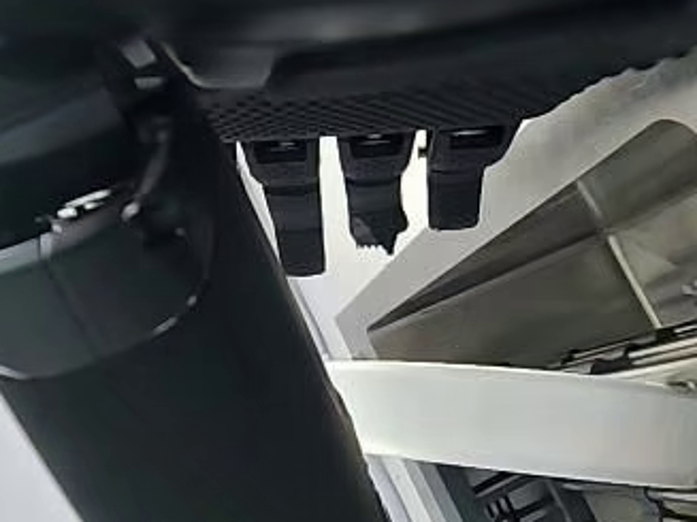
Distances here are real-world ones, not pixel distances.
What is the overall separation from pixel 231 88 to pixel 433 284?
8.28 inches

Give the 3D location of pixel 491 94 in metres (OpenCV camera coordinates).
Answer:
(0.019, -0.022, 0.090)

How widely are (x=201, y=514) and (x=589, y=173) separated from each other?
0.396 feet

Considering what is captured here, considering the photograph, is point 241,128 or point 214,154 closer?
point 214,154

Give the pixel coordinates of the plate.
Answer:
(521, 418)

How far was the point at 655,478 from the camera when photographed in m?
0.174

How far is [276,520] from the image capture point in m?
0.062

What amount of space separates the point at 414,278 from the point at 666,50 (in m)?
0.213

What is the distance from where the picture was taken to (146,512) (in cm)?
5.9

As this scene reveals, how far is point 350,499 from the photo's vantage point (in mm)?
67

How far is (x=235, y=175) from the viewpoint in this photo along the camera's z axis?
0.197 ft

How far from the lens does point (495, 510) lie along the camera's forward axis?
365mm

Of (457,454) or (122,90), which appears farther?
(457,454)

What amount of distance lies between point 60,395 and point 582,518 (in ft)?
1.193

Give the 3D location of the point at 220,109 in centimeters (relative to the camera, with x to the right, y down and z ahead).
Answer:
(-1.6, -1.9, 8.2)

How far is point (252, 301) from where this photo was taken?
0.192ft

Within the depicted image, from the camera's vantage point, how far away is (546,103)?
0.092 metres

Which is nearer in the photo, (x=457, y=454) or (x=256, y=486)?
(x=256, y=486)
